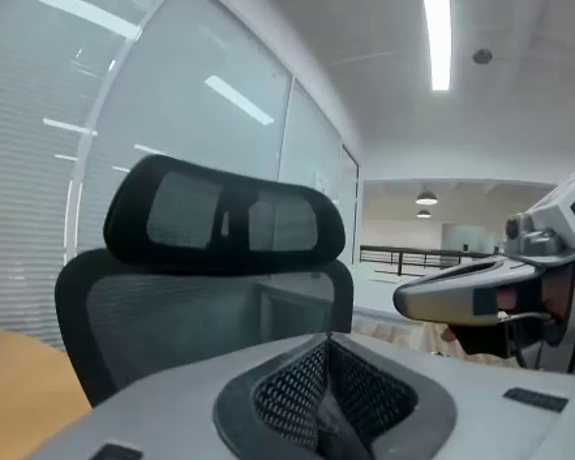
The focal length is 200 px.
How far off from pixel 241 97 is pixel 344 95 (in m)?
1.915

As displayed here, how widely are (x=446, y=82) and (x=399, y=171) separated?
59.17 inches

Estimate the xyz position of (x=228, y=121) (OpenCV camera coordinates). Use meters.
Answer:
(-0.337, -0.591, 1.025)

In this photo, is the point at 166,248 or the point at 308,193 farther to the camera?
the point at 308,193

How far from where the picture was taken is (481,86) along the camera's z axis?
1637mm

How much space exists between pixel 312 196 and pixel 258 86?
1.224 metres

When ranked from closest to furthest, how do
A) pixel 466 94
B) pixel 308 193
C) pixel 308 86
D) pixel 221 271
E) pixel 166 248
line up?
pixel 166 248, pixel 221 271, pixel 308 193, pixel 308 86, pixel 466 94

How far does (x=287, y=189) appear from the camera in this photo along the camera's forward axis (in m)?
0.374

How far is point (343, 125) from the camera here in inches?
90.74

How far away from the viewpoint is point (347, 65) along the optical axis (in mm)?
2067

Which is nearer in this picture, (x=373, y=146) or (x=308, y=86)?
(x=308, y=86)

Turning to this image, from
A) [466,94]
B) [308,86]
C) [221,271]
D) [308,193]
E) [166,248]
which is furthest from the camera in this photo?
[466,94]

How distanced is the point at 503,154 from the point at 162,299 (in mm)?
3806

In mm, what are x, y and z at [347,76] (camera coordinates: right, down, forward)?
(731, -2151, 2254)

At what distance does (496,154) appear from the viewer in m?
1.807

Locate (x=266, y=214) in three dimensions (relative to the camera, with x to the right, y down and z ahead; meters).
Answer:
(-0.037, -0.027, 0.346)

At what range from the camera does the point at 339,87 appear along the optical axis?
217.7 cm

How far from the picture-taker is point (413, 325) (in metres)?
0.666

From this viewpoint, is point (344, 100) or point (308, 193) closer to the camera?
point (308, 193)

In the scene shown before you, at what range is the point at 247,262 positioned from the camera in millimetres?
322

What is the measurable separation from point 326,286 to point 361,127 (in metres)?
3.321

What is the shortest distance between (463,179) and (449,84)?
1.440m

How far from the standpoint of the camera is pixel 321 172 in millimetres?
1935
